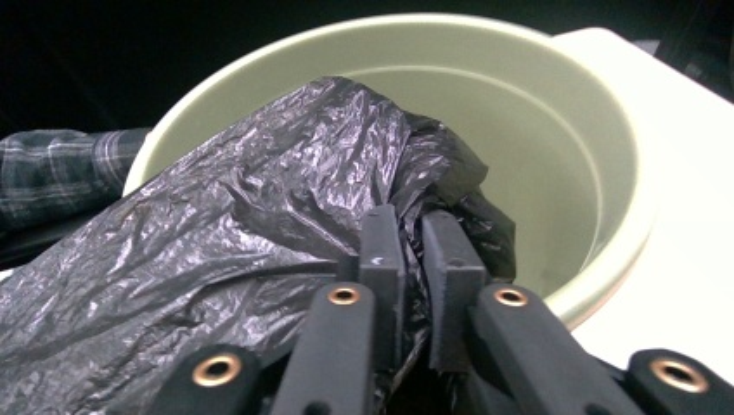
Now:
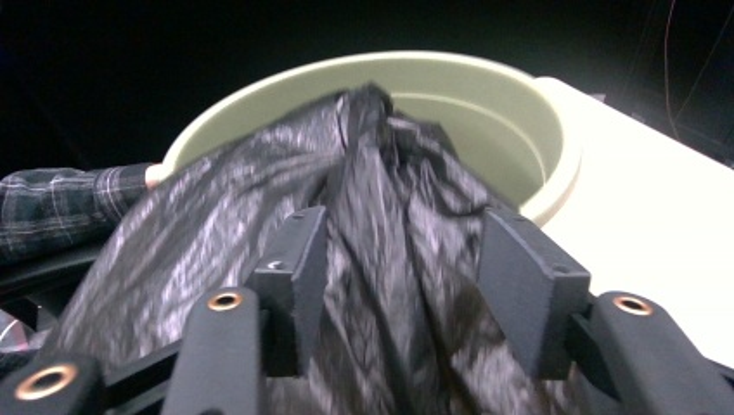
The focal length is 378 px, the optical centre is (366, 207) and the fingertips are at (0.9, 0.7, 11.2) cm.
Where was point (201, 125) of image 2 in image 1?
[196, 98]
